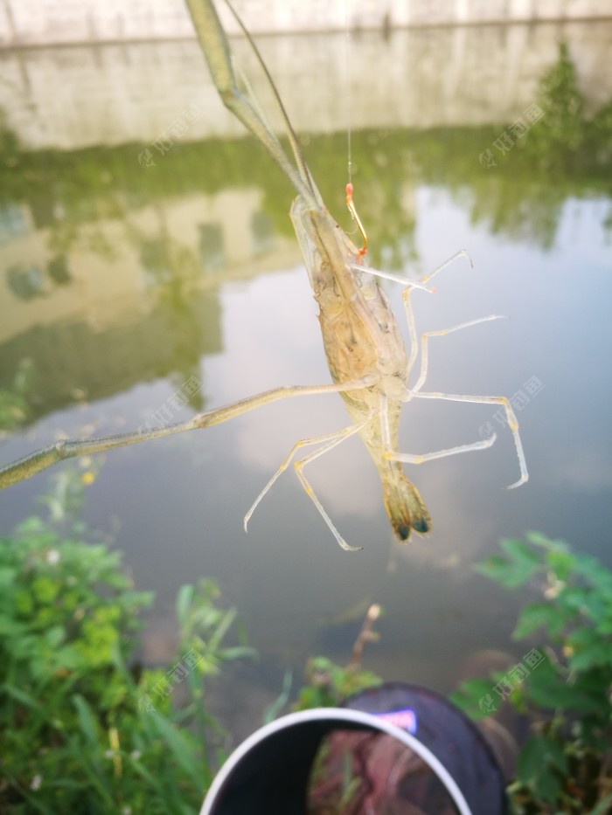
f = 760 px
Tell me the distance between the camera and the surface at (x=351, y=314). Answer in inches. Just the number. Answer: 5.6
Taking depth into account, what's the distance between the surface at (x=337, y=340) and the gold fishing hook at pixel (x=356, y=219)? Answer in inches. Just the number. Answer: 0.9
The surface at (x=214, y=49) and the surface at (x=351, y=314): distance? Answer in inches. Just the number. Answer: 2.1
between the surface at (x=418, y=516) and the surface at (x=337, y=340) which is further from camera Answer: surface at (x=418, y=516)
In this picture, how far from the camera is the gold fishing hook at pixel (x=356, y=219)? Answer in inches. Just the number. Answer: 5.4
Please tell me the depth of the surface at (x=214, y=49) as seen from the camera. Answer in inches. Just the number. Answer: 4.1
